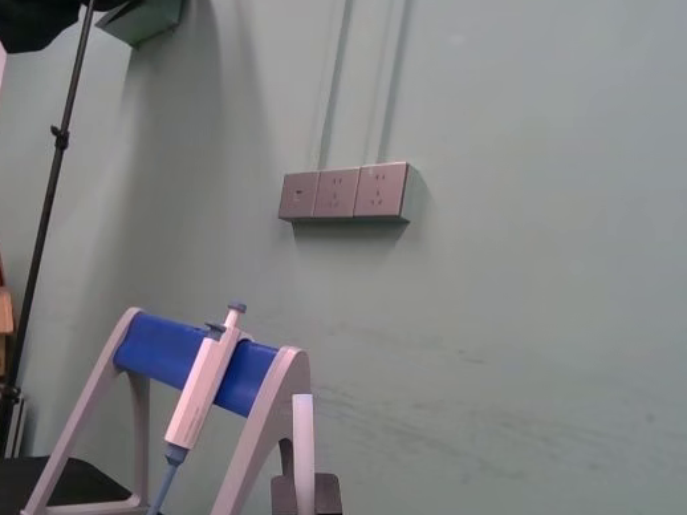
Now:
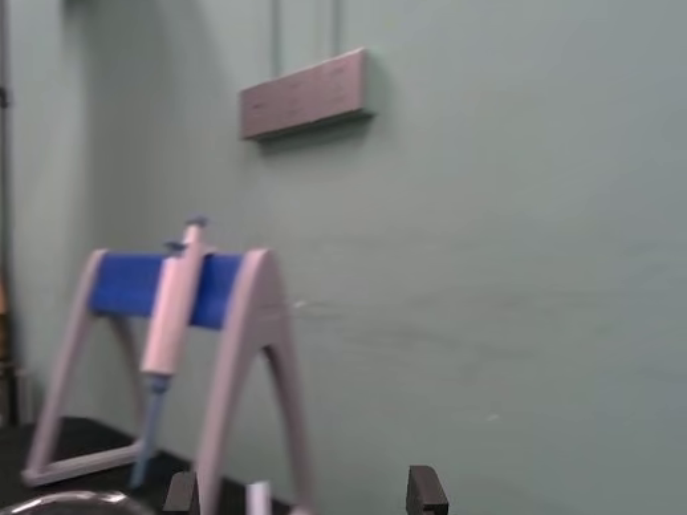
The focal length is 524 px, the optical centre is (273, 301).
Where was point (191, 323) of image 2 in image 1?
[215, 402]
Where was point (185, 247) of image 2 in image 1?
[222, 330]
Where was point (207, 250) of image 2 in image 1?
[242, 336]
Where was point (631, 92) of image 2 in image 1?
[649, 253]
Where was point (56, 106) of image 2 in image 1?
[104, 150]
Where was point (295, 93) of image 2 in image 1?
[337, 189]
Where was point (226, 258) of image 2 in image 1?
[258, 346]
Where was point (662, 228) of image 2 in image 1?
[665, 384]
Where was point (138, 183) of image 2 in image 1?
[170, 237]
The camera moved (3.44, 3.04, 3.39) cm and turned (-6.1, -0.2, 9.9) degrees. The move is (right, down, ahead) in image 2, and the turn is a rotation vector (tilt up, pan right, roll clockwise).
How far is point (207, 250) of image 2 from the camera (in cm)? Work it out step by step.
Match in image 1: (242, 336)
Lens distortion: small
Without the rotation = (242, 336) rotated by (6.1, 0.2, -9.9) degrees = (246, 285)
Shift in x = 246 - 207 = 39 px
Pixels from centre = 246 - 273 = -27 px
Depth = (focal length · move right - pixels from centre · move ahead) / shift = (524 · 3.44 - (-27) · 3.39) / 39 = (1802.56 - (-91.53)) / 39 = 1894.09 / 39 = 48.6 cm
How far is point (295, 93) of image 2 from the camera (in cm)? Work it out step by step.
Match in image 1: (337, 189)
Lens distortion: small
Without the rotation = (337, 189) rotated by (6.1, 0.2, -9.9) degrees = (315, 119)
Shift in y = 119 - 93 = 26 px
Pixels from centre = 119 - 301 = -182 px
Depth = (focal length · move down - pixels from centre · move ahead) / shift = (524 · 3.04 - (-182) · 3.39) / 26 = (1592.96 - (-616.98)) / 26 = 2209.94 / 26 = 85.0 cm
